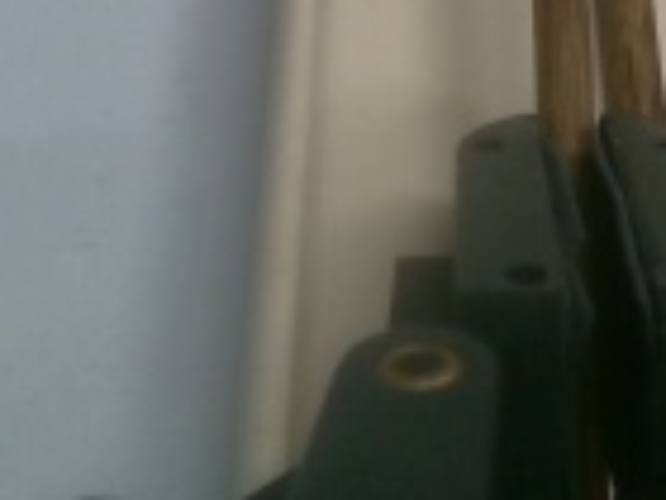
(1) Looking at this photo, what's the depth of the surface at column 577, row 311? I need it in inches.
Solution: Approximately 3.0 inches
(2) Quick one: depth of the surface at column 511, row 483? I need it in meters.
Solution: Approximately 0.075 meters
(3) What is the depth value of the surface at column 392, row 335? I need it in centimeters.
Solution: Approximately 7.4 centimeters
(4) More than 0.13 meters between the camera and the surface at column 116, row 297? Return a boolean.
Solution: False
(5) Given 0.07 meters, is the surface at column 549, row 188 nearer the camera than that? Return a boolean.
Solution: False
